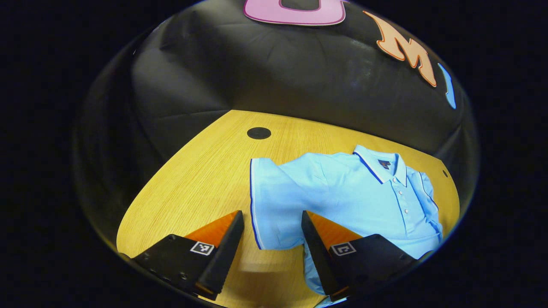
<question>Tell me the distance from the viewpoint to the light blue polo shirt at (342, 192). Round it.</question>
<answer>8 inches</answer>
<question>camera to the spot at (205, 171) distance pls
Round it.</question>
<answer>8 inches</answer>
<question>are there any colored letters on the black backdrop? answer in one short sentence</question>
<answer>Yes, there are colored letters on it.</answer>
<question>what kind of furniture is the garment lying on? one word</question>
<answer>Table</answer>
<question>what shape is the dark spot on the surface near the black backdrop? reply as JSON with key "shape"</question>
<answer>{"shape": "oval"}</answer>
